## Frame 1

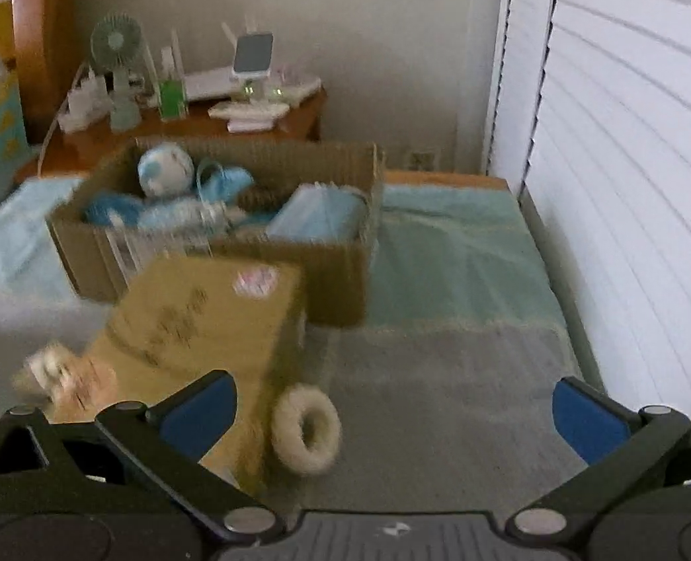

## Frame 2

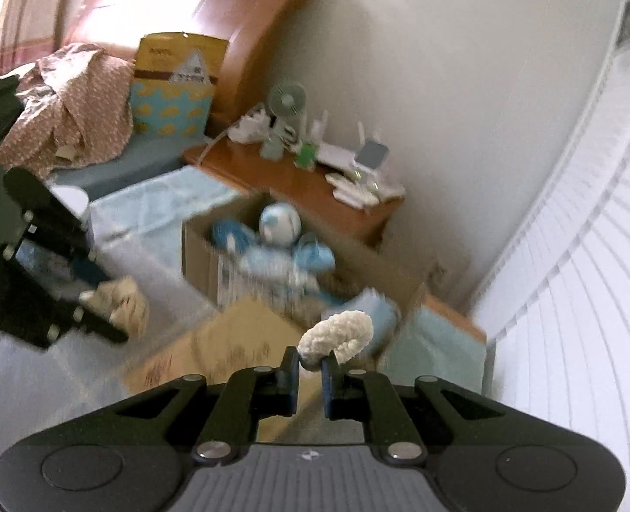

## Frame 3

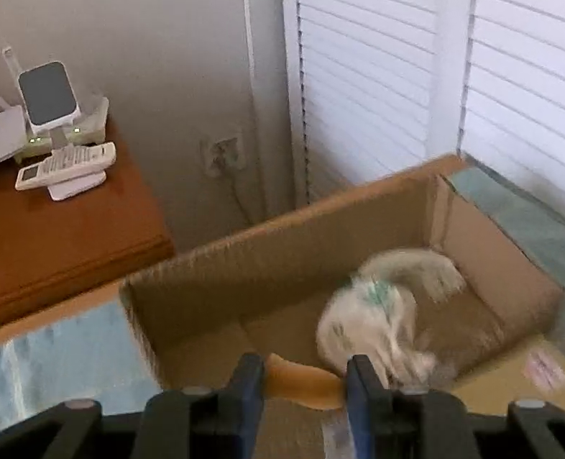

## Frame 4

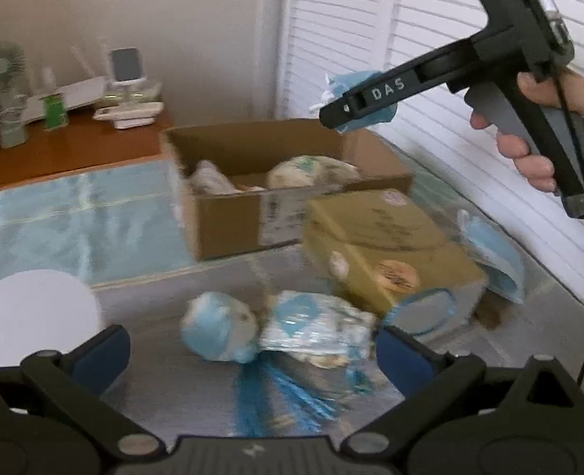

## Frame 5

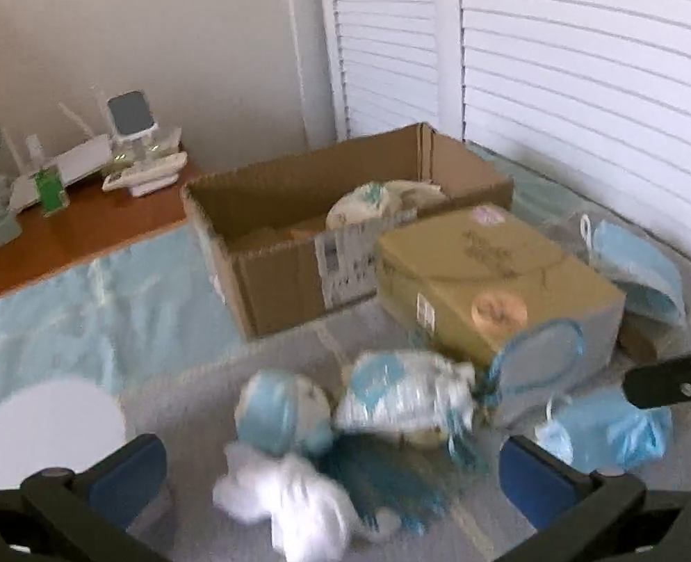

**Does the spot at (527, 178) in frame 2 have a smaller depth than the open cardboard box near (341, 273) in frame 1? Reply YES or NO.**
NO.

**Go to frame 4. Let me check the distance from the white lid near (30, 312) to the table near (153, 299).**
4.7 inches.

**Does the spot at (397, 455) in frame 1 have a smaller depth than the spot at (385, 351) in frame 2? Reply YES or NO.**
YES.

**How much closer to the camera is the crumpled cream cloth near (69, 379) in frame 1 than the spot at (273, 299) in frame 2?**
2.3 inches.

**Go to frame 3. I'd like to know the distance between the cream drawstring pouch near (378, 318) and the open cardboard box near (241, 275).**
3.5 inches.

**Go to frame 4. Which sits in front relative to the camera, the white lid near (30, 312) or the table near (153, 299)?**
The white lid.

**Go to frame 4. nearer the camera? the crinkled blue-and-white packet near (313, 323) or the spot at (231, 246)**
The crinkled blue-and-white packet near (313, 323).

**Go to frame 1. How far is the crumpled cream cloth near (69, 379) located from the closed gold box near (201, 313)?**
3.0 inches.

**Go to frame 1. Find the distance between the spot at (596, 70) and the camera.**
11.6 inches.

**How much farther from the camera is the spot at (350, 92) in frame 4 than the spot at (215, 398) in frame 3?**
4.6 inches.

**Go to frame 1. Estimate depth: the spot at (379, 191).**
13.7 inches.

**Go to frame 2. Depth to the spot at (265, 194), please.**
15.5 inches.

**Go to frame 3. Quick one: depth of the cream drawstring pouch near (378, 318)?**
12.4 inches.

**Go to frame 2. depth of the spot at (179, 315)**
11.6 inches.

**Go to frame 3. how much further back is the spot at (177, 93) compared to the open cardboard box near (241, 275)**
23.2 inches.

